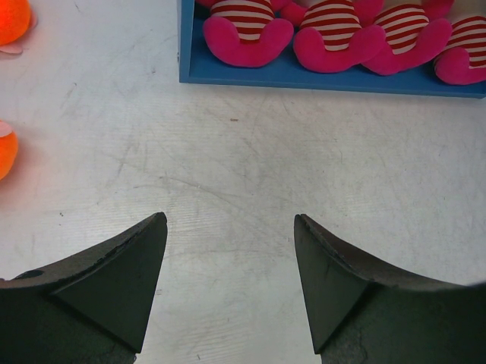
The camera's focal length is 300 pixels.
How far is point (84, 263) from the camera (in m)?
0.08
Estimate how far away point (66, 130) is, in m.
0.35
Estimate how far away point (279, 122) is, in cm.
41.0
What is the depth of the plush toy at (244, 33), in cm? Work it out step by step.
True span ≈ 10.4 cm
Endpoints: (203, 33), (292, 33)
Span in the image = 292 - 203 = 89 px
Depth = focal length · true span / span in the image = 300 · 10.4 / 89 = 35.1 cm
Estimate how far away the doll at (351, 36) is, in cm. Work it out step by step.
True span ≈ 10.6 cm
Endpoints: (295, 36), (384, 36)
Span in the image = 384 - 295 = 89 px
Depth = focal length · true span / span in the image = 300 · 10.6 / 89 = 35.7 cm
